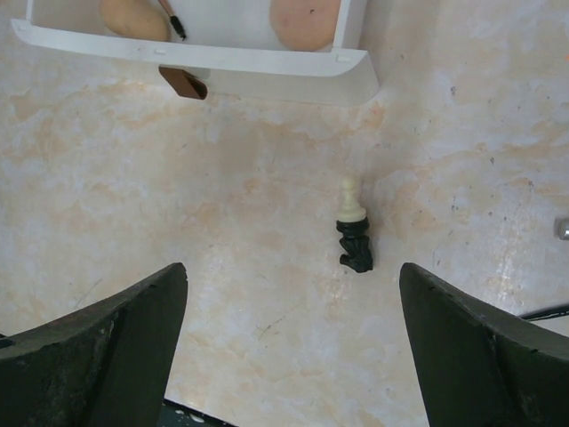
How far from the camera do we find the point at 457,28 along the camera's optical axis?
10.38 inches

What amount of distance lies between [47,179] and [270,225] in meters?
0.24

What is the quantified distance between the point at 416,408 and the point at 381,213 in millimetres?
151

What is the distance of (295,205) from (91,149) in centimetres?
21.1

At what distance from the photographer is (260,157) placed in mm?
317

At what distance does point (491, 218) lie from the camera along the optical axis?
0.858ft

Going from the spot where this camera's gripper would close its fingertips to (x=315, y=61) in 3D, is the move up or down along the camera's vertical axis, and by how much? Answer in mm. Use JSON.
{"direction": "up", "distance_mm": 109}

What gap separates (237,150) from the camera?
0.32 metres

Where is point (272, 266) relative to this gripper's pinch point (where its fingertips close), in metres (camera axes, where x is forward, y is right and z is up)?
(0.169, -0.013, -0.022)

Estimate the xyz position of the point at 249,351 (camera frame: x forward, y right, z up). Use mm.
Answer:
(328, -29, -118)

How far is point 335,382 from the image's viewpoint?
30.4 centimetres

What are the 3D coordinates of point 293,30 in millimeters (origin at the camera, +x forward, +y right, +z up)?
(280, 7, 133)

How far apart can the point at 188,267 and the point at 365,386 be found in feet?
0.59

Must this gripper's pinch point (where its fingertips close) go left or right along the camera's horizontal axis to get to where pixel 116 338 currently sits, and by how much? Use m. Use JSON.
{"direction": "left", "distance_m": 0.043}

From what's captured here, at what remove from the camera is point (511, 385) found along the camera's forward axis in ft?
0.23

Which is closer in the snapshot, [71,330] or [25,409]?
[25,409]

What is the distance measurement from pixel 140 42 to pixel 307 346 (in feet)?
0.83

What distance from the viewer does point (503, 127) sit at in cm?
25.7

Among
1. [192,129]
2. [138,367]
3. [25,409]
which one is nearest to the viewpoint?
[25,409]

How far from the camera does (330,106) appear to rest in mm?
297

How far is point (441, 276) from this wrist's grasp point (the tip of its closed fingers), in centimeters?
16.9

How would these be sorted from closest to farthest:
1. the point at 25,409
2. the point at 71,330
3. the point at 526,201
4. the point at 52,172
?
the point at 25,409
the point at 71,330
the point at 526,201
the point at 52,172

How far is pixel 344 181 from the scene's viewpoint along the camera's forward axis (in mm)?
274

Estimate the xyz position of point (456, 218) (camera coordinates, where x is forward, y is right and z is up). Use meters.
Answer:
(0.269, 0.124, -0.003)

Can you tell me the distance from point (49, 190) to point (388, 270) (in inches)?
13.29

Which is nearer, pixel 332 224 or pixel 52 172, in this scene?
pixel 332 224

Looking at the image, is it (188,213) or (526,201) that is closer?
(526,201)
